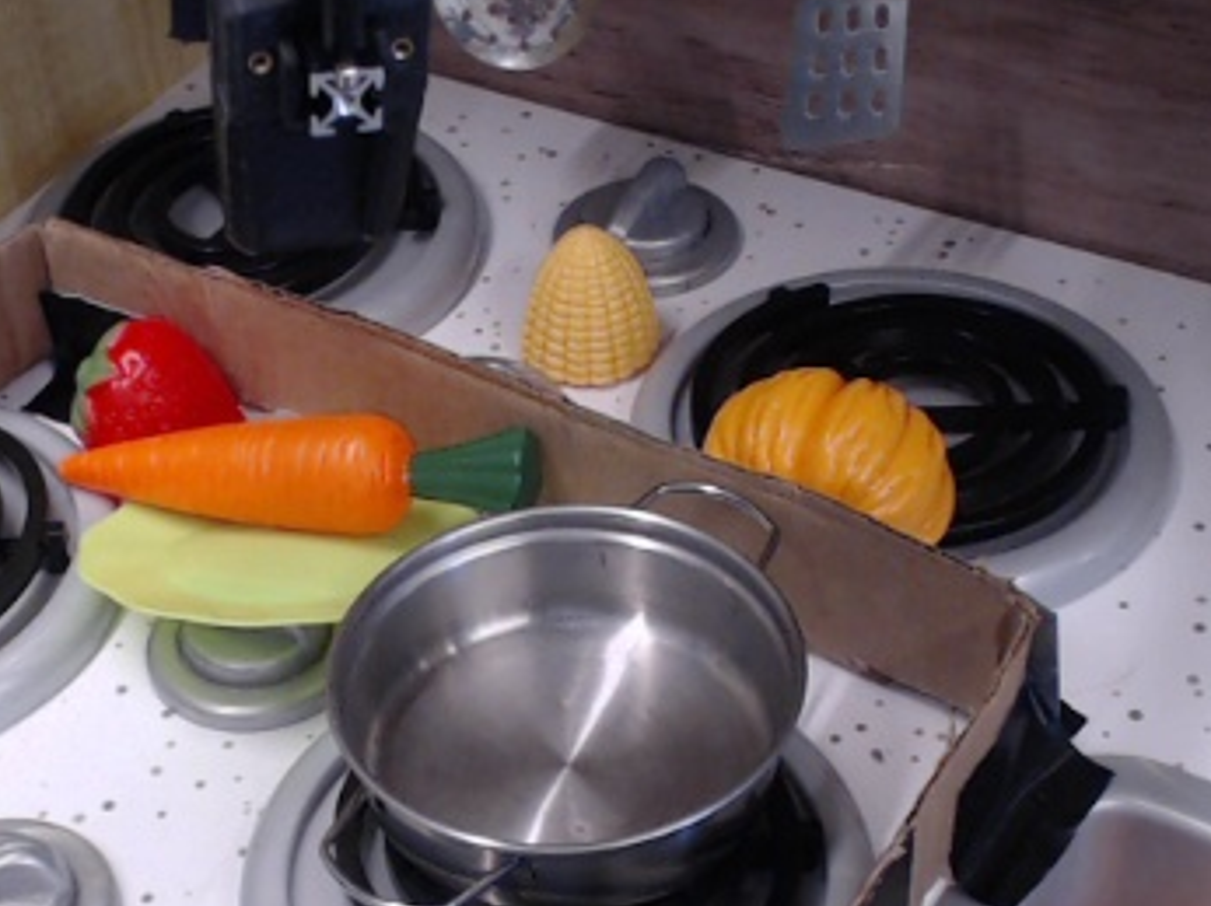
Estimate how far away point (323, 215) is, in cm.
33.0
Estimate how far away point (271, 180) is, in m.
0.321
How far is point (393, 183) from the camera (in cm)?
31.9
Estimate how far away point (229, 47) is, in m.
0.293
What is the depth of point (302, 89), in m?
0.296
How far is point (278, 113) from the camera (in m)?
0.300
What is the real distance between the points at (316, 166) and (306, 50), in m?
0.031
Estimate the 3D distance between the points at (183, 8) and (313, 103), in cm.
8.3
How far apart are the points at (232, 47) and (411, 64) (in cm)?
2.5
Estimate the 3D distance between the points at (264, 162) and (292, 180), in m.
0.014
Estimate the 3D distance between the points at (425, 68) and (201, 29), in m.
0.079
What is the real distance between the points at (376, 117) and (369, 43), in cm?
1.0
